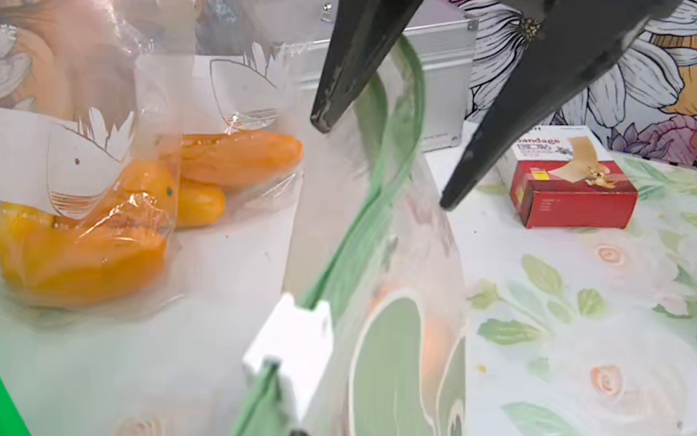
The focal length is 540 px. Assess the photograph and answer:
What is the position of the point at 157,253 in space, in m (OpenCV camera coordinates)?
(-0.176, 0.029, 0.474)

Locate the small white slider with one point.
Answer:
[291,355]

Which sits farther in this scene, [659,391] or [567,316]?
[567,316]

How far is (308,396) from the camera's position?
0.320 ft

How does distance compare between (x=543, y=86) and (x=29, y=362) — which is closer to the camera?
(x=543, y=86)

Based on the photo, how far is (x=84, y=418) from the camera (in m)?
0.41

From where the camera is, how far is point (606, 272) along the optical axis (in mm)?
568

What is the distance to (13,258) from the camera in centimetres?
44.0

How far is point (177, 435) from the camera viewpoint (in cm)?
40.9

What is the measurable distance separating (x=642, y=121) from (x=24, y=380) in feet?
2.60

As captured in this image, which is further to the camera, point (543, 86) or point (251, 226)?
point (251, 226)

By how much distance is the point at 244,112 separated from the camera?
1.719 ft

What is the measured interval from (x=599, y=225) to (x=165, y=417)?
471 mm

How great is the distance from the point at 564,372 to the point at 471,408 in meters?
0.09

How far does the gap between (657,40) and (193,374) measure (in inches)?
26.46

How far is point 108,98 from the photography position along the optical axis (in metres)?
0.39

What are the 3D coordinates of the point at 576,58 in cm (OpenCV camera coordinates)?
(6.0, -4.1, 15.2)

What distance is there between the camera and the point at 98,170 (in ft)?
1.33
